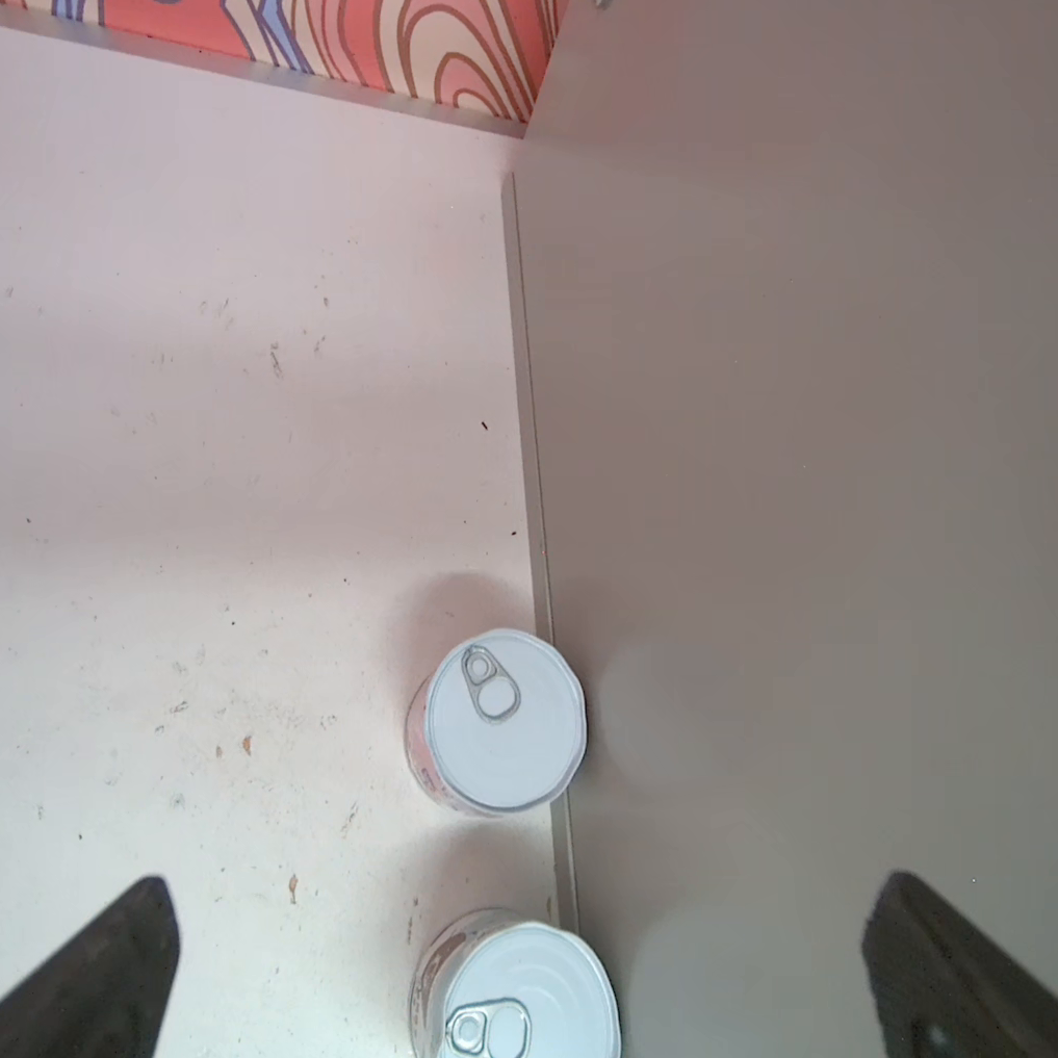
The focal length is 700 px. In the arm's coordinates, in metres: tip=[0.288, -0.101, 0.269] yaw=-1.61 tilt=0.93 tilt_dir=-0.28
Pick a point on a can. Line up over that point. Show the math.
Can: at (494, 731)
Where the gripper would land: (339, 888)
Gap right in the image ≈ 0.056 m
Gap up in the image ≈ 0.058 m
Image right, in the arm's axes = (cos(yaw), sin(yaw)) = (cos(-1.61), sin(-1.61)) = (-0.039, -0.999)
Image up, in the arm's axes = (-sin(yaw), cos(yaw)) = (0.999, -0.039)
Move = gap right × image right + gap up × image up = 0.056 × (-0.039, -0.999) + 0.058 × (0.999, -0.039) = (0.056, -0.058) m
New position = tip + move = (0.288, -0.101) + (0.056, -0.058) = (0.344, -0.159) m
Length of the move = √(0.056² + (-0.058)²) = 0.081 m
Lined up already (within 0.02 m)? 0.081 ≥ 0.02, so no
